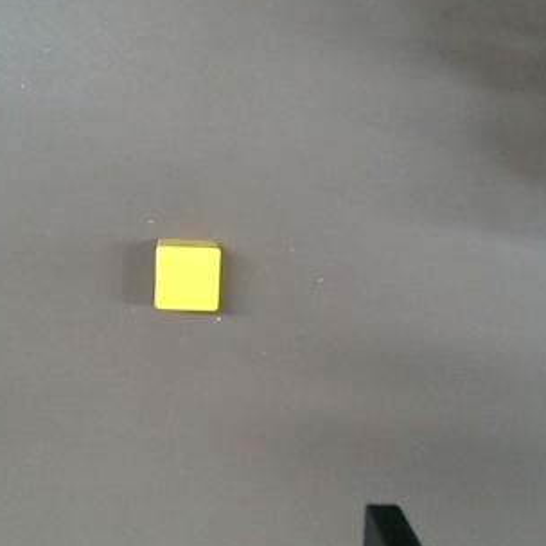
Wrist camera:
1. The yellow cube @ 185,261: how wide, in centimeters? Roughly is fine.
5 cm.
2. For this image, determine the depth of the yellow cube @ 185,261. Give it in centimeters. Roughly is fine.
54 cm.
